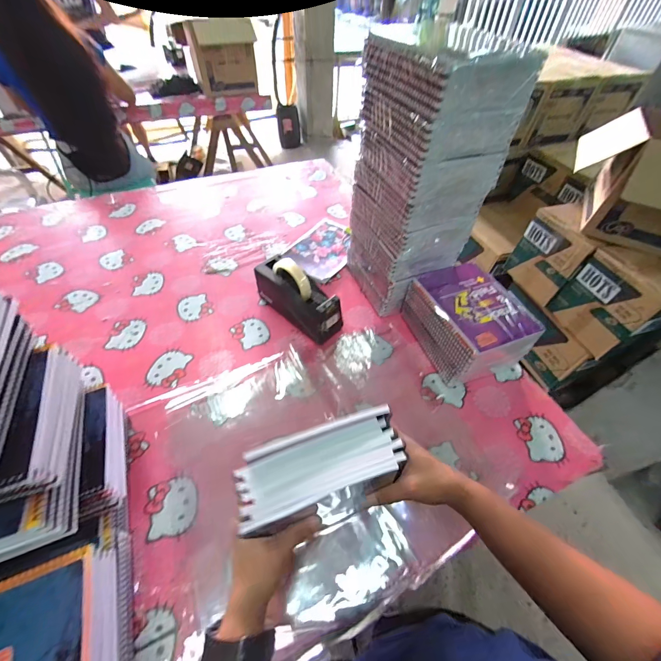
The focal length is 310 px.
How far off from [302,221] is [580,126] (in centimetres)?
180.4

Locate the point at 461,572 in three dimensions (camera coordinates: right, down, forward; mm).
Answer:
(437, 810, 1042)

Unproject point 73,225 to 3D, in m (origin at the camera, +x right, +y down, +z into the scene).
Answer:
(-0.741, -0.303, 0.897)

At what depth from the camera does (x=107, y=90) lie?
1.30 metres

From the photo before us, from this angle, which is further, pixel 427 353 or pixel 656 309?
pixel 656 309

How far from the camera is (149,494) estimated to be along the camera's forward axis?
0.47m

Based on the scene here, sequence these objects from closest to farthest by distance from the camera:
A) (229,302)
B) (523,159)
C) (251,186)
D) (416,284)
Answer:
(416,284)
(229,302)
(251,186)
(523,159)

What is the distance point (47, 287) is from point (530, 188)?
2100 millimetres

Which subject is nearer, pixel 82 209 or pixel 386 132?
pixel 386 132

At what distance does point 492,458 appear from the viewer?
20.13 inches

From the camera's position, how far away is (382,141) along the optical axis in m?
0.50

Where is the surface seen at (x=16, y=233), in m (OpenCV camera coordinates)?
(-0.867, -0.267, 0.862)

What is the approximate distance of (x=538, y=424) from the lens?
55.6 centimetres

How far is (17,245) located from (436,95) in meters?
1.05

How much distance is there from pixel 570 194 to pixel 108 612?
207.6cm

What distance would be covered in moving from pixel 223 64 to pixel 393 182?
1.63 m

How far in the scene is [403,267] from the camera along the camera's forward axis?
1.925ft

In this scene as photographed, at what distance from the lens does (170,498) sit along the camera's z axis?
0.47 m

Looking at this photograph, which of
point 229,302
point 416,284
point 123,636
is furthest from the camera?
point 229,302

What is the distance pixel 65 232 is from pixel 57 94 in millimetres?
781

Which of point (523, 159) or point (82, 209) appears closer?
point (82, 209)

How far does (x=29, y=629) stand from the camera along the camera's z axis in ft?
0.98

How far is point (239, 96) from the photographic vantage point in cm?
167.7
